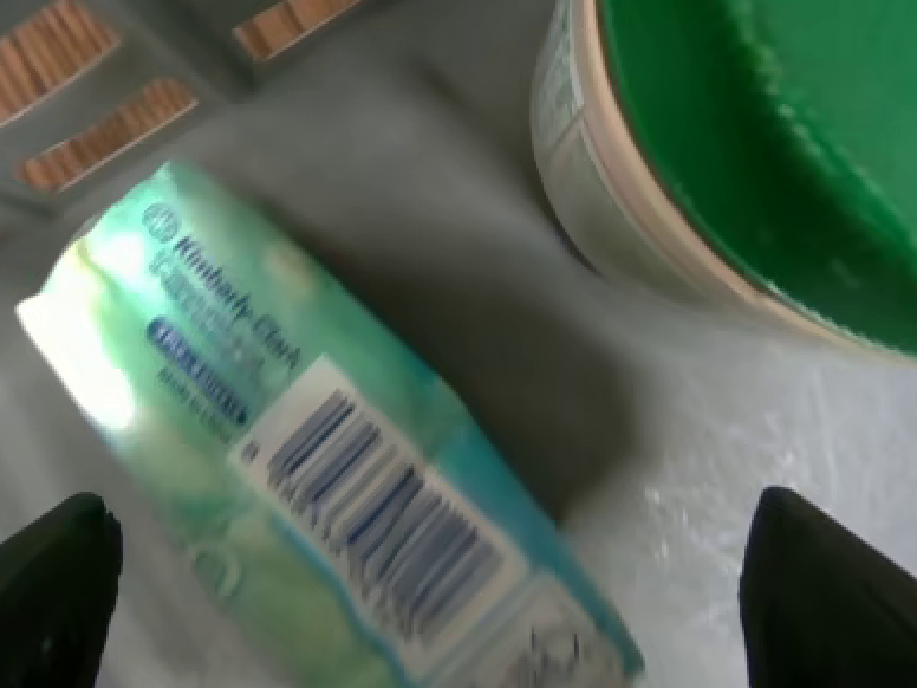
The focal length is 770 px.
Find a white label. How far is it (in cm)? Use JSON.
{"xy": [428, 563], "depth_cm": 8.1}
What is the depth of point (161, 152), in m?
0.117
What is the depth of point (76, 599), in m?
0.079
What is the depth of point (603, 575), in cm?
12.6
